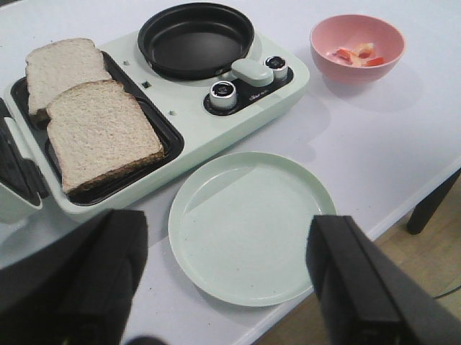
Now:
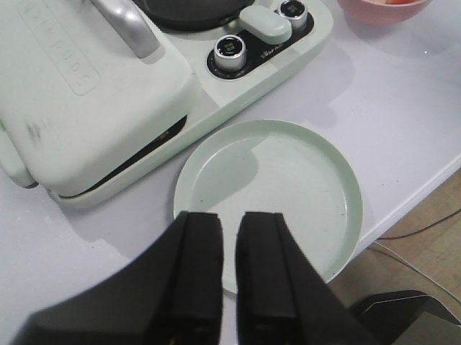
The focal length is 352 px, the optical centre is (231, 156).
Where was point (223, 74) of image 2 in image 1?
[217, 112]
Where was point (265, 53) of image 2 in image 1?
[252, 97]
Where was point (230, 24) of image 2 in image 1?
[224, 75]
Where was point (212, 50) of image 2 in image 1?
[208, 93]
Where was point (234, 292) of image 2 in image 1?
[221, 302]
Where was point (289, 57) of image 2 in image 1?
[273, 100]
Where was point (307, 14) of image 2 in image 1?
[288, 68]
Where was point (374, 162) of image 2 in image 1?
[349, 191]
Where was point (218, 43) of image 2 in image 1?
[213, 87]
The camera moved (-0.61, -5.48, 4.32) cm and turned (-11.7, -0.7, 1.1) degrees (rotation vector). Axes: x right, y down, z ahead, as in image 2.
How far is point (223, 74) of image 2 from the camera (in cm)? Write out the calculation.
Same point in image 1: (217, 112)
Lens distortion: small
With the camera's turn undone = (217, 112) rotated by (11.7, 0.7, -1.1) degrees = (219, 36)
Disparity in y = 36 - 74 = -38 px
Pixels from centre = 36 - 156 = -120 px
Depth = (focal length * move down - pixels from centre * move ahead) / disparity = (352 * (-5.48) - (-120) * 4.32) / (-38) = (-1928.96 - (-518.4)) / (-38) = -1410.56 / (-38) = 37.1 cm
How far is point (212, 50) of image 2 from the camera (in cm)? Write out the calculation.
Same point in image 1: (208, 93)
Lens distortion: small
With the camera's turn undone = (208, 93) rotated by (11.7, 0.7, -1.1) degrees = (209, 15)
Disparity in y = 15 - 50 = -35 px
Pixels from centre = 15 - 156 = -141 px
Depth = (focal length * move down - pixels from centre * move ahead) / disparity = (352 * (-5.48) - (-141) * 4.32) / (-35) = (-1928.96 - (-609.12)) / (-35) = -1319.84 / (-35) = 37.7 cm
